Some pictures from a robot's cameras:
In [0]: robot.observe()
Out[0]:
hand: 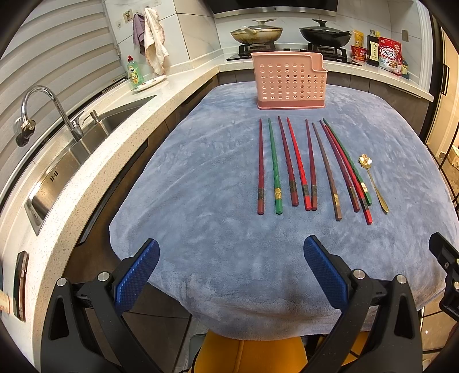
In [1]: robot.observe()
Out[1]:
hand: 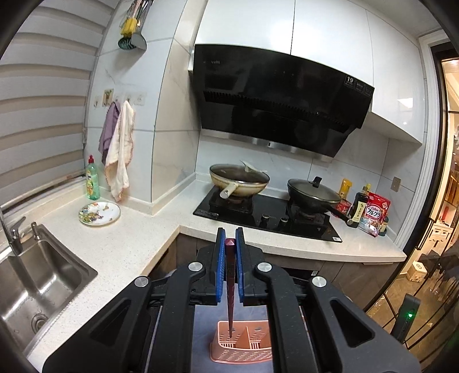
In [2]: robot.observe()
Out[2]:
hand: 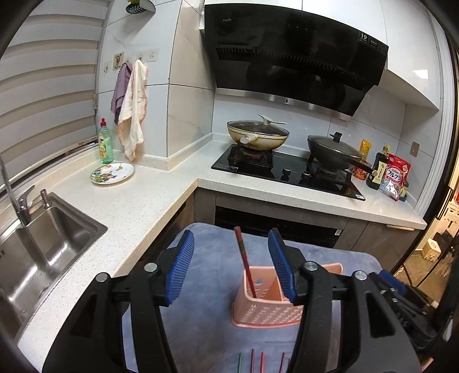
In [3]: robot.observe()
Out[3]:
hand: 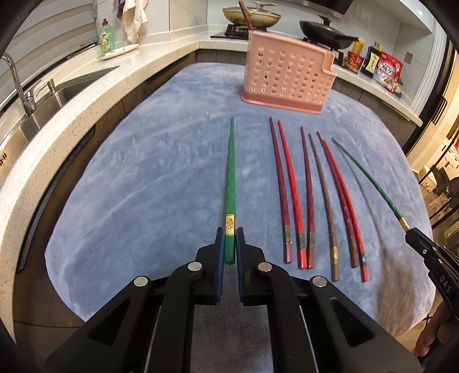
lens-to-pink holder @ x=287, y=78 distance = 27.0 cm
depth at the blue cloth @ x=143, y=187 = 19.2 cm
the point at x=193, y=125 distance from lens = 26.4 cm
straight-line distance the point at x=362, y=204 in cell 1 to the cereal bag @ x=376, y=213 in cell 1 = 13.7 cm
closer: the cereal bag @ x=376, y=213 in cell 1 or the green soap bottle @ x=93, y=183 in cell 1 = the green soap bottle
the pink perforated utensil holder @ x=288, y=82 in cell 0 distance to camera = 34.9 cm
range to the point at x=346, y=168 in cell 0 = 24.7 cm
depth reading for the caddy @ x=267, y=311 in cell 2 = 22.3 cm
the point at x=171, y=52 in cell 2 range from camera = 49.0 cm
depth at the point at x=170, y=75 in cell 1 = 58.0 cm
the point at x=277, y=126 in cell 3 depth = 28.1 cm
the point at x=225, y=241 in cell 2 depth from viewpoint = 48.7 cm
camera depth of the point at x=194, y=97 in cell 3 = 31.7 cm
